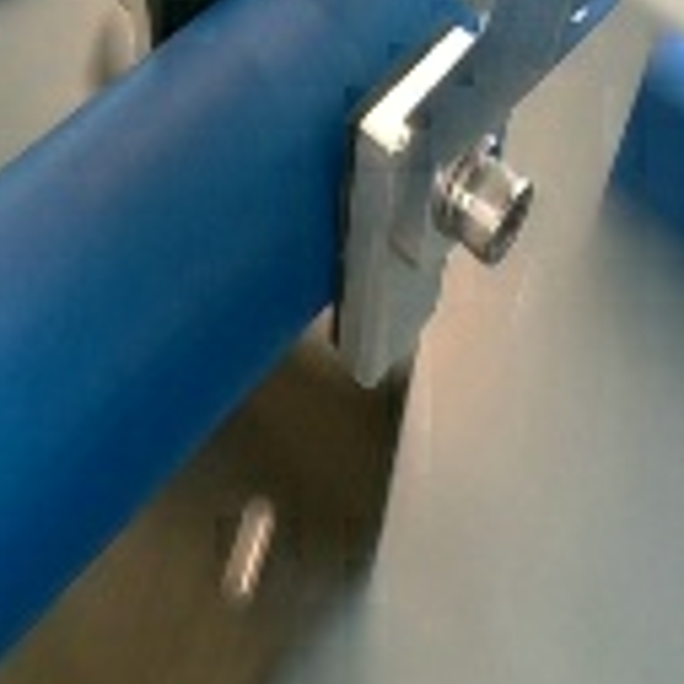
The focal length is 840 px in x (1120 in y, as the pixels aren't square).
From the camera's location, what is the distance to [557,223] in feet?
1.079

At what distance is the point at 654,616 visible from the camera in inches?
9.84

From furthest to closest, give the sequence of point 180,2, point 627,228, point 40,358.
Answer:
point 627,228
point 180,2
point 40,358

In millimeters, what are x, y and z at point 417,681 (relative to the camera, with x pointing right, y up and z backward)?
(20, -70, -232)

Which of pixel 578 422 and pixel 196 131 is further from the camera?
pixel 578 422

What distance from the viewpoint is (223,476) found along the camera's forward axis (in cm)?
25.0

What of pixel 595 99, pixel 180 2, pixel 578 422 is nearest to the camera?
pixel 180 2

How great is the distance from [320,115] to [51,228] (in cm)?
4.3

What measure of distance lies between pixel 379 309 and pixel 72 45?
0.903ft

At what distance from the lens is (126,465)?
0.113 metres

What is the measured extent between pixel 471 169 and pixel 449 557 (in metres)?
0.147

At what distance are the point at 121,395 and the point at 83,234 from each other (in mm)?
17

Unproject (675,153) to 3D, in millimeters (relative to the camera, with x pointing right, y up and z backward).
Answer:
(115, 49, -309)

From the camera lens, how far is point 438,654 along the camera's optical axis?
0.237 m

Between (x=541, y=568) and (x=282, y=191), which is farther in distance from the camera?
(x=541, y=568)

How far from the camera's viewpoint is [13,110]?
0.335 metres

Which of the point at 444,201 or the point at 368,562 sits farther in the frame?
the point at 368,562

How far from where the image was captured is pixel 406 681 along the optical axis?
232 millimetres

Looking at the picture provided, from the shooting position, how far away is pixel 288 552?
0.240m

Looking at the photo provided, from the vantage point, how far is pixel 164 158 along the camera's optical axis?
116 millimetres

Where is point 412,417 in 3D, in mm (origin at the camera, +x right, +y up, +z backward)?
(22, -19, -277)

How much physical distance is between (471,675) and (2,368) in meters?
0.168

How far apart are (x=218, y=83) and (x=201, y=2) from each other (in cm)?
2.2
